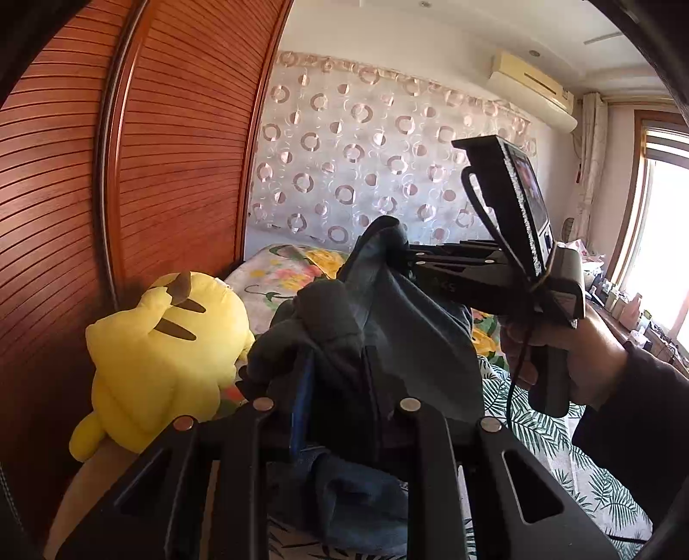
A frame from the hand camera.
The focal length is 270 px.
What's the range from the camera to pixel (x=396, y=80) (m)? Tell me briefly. The picture puts pixel (x=396, y=80) at a depth of 1.37 m.
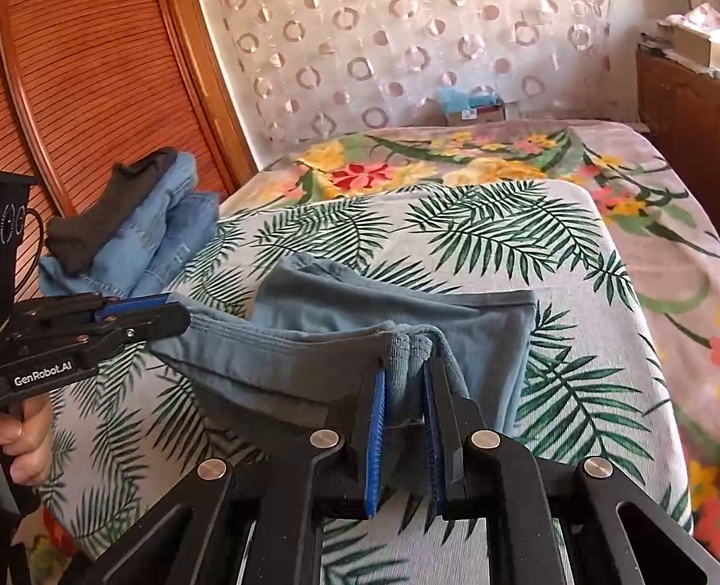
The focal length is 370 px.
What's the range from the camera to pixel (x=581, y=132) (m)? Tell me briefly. The picture puts pixel (x=581, y=132) at a depth of 1.01 m.
